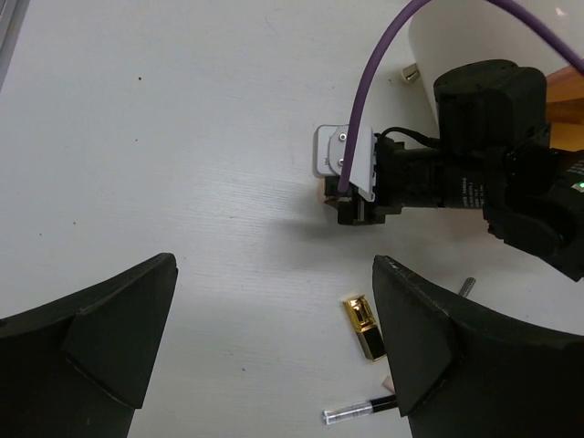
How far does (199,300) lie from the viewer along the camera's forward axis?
41.8cm

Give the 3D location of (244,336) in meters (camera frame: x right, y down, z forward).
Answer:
(-0.048, 0.132, 0.416)

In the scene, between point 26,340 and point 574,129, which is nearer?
point 26,340

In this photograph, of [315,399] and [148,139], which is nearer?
[315,399]

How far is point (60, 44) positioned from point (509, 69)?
1.702ft

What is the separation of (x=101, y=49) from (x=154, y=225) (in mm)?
253

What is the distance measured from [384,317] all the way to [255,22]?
1.666ft

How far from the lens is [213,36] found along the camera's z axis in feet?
1.64

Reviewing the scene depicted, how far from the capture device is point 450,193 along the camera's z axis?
1.000ft

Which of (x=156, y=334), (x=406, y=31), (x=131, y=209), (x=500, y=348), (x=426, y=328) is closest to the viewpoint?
(x=500, y=348)

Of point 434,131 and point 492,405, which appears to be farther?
point 434,131

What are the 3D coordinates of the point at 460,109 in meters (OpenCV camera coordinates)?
(0.127, -0.082, 0.258)

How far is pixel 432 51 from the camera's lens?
40.9 centimetres

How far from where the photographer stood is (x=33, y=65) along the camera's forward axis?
455 mm

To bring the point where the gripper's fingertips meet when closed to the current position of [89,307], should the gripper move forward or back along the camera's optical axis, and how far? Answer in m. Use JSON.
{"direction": "back", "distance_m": 0.062}

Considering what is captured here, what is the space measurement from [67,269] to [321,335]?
30.5cm

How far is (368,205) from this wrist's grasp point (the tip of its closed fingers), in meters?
0.21

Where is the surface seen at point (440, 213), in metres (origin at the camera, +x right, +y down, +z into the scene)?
(0.211, -0.012, 0.485)

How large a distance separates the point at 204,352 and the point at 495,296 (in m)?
0.38

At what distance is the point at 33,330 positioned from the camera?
70 millimetres

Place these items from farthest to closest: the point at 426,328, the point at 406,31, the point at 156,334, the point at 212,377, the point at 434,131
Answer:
the point at 406,31 > the point at 434,131 > the point at 212,377 > the point at 156,334 > the point at 426,328

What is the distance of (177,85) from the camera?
47.5cm

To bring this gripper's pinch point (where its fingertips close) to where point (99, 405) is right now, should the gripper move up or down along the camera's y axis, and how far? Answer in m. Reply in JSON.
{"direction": "down", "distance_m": 0.030}

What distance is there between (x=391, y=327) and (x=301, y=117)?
0.41 metres

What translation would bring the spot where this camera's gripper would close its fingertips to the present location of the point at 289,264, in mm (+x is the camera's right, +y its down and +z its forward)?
(11, 35, 293)

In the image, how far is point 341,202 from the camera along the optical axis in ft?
1.16

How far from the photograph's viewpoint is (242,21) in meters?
0.51
